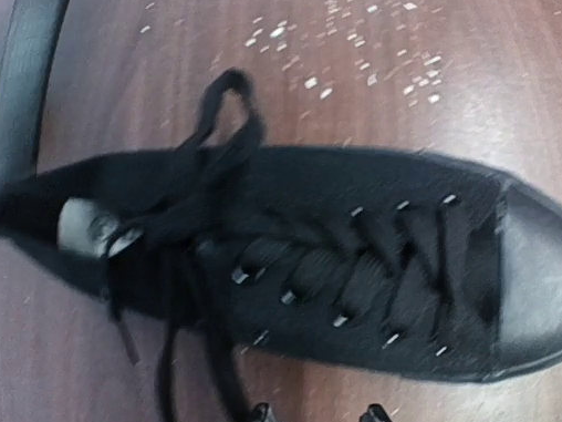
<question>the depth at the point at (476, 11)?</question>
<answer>roughly 171 millimetres</answer>
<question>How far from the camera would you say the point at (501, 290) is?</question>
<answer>roughly 103 millimetres</answer>
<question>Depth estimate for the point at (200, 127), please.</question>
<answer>roughly 186 millimetres</answer>
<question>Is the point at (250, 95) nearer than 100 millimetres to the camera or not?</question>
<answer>no</answer>
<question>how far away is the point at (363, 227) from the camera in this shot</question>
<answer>roughly 119 millimetres</answer>
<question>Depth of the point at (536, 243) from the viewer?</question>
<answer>roughly 106 millimetres</answer>
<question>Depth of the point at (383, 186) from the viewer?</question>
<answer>roughly 130 millimetres</answer>
